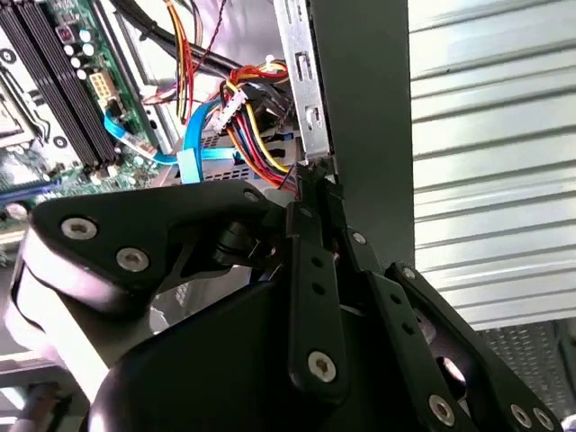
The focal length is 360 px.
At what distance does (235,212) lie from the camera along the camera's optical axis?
0.103 meters

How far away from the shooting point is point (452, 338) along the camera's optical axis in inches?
3.88

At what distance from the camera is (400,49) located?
141mm

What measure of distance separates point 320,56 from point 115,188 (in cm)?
28.7

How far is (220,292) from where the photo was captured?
11.58 inches

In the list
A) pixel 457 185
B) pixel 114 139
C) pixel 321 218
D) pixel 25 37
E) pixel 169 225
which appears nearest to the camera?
pixel 169 225

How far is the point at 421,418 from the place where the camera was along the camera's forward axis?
0.205 feet

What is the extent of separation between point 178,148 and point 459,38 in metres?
0.262

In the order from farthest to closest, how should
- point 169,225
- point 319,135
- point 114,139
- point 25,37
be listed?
point 114,139
point 25,37
point 319,135
point 169,225

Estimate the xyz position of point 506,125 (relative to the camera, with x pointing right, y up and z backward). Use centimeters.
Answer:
(21.5, 8.7, -34.5)

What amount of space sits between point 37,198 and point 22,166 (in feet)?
0.118

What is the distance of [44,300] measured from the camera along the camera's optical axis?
0.068m

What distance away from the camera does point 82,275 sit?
64 millimetres

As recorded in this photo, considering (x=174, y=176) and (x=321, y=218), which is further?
(x=174, y=176)

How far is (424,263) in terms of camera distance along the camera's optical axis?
44.4cm

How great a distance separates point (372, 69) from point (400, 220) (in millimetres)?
81

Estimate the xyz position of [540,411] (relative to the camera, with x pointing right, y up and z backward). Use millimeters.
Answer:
(59, -46, -82)

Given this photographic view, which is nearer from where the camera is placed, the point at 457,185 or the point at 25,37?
the point at 25,37

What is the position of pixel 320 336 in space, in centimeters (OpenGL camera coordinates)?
(0.7, -2.4, -7.0)

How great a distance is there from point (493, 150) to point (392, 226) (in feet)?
0.784

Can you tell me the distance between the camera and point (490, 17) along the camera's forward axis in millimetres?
291

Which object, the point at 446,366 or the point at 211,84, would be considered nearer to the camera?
the point at 446,366

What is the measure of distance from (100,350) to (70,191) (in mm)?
353
